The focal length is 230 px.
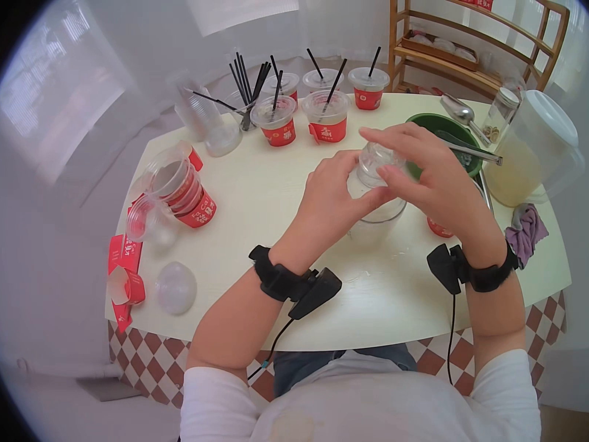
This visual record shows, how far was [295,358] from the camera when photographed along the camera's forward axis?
17.24 inches

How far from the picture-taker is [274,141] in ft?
1.583

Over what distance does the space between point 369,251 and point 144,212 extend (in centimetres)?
47.1

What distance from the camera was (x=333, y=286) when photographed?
24.3 centimetres

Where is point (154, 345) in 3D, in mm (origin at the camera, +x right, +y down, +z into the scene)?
(-914, 768, 1075)

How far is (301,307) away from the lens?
0.832ft

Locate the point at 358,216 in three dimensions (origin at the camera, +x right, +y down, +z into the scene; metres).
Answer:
(0.063, -0.005, 0.218)

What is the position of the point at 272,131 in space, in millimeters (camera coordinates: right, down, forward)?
(-49, -189, 455)

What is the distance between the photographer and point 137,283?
39.6cm

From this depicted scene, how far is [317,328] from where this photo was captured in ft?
1.123

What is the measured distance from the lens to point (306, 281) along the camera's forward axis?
241 millimetres

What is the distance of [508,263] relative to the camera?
0.512ft

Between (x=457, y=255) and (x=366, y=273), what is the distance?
0.535 ft

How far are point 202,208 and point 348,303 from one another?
317 mm

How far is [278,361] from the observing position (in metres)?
0.459

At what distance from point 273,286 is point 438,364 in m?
1.084
